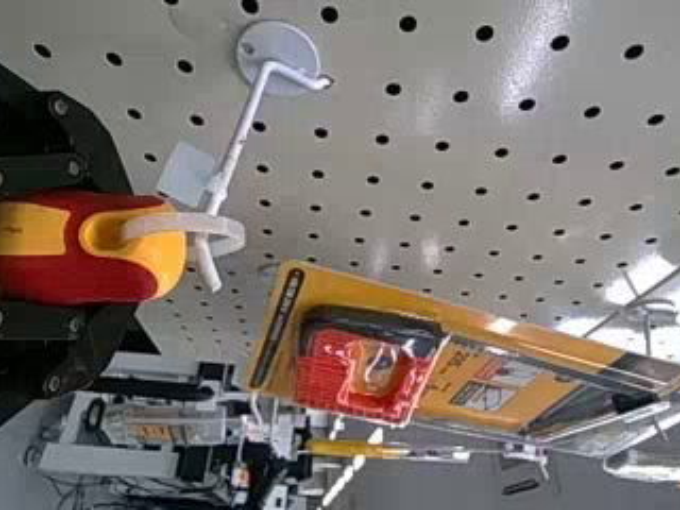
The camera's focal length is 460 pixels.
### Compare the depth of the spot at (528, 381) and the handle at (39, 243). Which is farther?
The spot at (528, 381)

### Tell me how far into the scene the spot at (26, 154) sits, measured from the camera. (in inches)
~4.6 in

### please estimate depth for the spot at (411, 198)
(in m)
~0.264 m

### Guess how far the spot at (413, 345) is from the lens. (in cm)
~24.4 cm

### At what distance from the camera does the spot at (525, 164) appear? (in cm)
~23.5 cm

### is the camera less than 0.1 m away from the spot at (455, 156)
No

